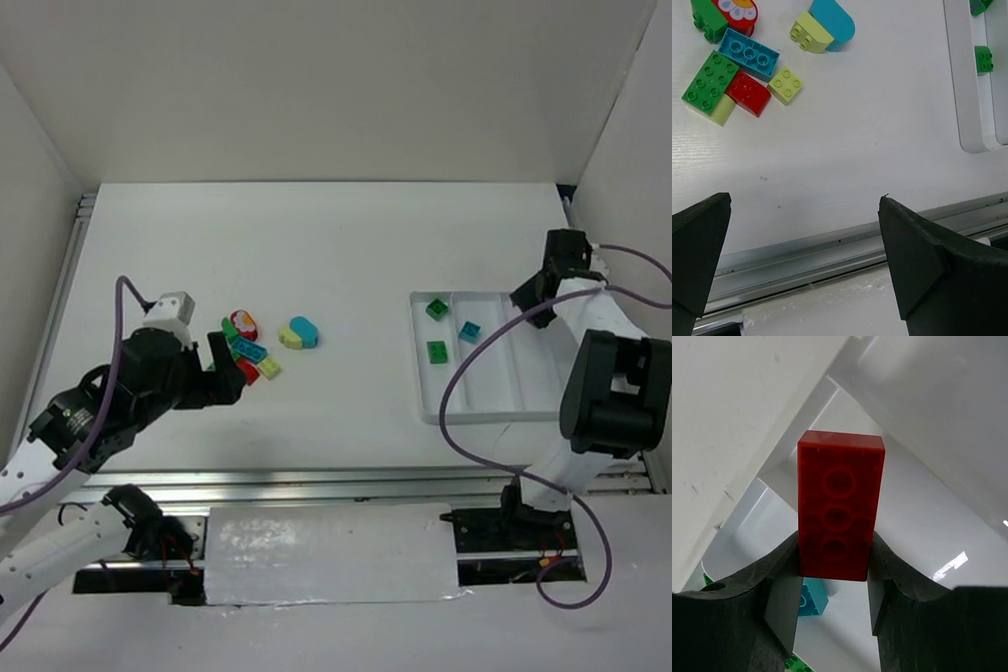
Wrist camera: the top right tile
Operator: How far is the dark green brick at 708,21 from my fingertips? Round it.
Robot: Close to 24 cm.
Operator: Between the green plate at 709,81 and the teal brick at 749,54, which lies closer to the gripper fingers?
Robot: The green plate.
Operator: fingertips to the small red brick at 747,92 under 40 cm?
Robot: Yep
